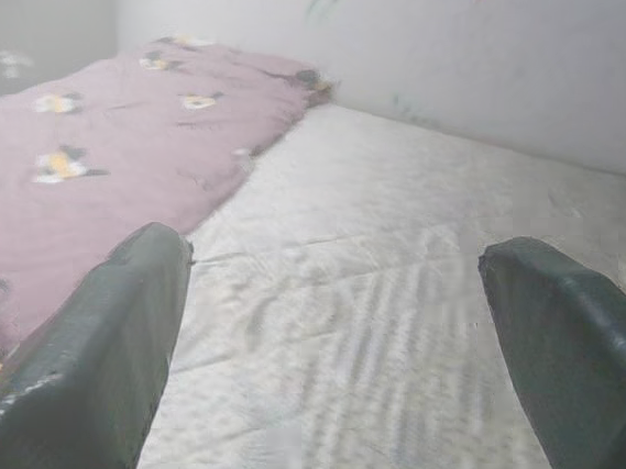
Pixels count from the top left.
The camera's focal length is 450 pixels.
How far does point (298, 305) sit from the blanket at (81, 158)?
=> 51.6 cm
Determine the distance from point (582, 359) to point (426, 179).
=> 101.2 cm
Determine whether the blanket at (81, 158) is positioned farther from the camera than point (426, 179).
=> no
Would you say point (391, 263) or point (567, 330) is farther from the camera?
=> point (391, 263)
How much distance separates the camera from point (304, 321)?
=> 60.8 cm
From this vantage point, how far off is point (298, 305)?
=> 63.0 cm
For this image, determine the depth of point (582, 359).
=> 6.9 cm
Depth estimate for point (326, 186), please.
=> 93.7 cm
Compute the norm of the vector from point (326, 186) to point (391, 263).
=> 25.7 cm
